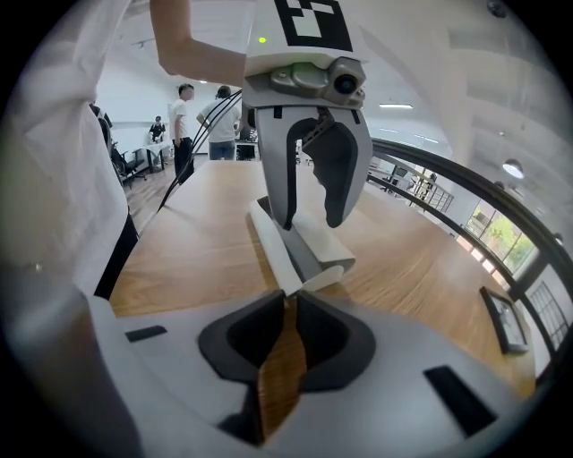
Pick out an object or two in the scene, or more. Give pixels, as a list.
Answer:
- case [313, 247]

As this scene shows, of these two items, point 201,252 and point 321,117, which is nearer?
point 321,117

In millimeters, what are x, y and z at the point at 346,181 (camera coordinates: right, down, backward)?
(50, -38, -112)

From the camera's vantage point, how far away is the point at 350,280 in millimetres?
133

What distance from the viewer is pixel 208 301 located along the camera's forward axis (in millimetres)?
90

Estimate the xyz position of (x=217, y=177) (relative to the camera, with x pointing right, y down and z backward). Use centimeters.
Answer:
(-21.6, -13.8, -35.5)

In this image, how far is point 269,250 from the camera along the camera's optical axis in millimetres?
140

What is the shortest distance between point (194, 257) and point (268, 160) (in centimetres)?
12.5

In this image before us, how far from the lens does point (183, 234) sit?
0.149 meters

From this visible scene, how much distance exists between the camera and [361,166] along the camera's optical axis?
0.352 ft

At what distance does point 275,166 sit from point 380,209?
375mm

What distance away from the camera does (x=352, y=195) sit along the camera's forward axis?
0.112 m

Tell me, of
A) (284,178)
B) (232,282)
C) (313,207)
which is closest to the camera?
(284,178)

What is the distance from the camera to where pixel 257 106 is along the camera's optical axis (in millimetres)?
74

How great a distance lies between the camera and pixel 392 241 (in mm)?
208

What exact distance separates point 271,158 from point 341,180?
0.071m

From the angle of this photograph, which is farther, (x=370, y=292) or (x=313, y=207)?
(x=313, y=207)

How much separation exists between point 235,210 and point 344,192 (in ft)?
0.578
